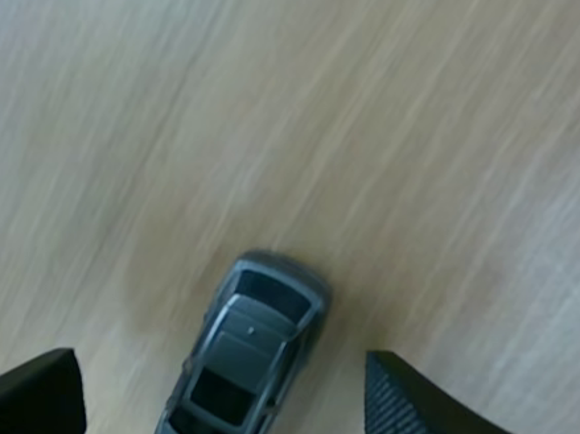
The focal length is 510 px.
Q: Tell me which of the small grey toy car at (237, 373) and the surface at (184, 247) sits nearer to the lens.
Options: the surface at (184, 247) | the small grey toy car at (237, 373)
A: the small grey toy car at (237, 373)
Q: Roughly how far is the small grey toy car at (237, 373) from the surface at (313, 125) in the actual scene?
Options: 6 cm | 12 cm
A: 6 cm
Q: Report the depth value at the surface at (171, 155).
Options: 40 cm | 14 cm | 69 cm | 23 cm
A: 14 cm
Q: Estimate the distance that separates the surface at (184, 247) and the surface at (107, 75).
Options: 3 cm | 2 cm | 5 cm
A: 5 cm
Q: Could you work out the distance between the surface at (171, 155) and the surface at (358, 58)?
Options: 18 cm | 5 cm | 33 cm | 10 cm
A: 5 cm
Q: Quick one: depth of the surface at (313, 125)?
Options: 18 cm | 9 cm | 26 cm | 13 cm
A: 13 cm
